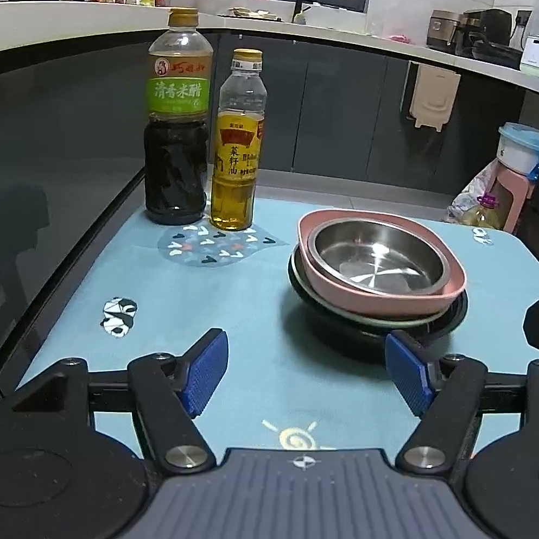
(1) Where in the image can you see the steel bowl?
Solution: column 378, row 257
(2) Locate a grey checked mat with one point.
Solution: grey checked mat not visible
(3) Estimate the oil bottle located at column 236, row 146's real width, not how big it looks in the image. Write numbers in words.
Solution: five centimetres
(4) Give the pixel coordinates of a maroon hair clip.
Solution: maroon hair clip not visible
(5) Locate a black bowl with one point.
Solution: column 445, row 317
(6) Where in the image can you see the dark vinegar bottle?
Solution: column 177, row 124
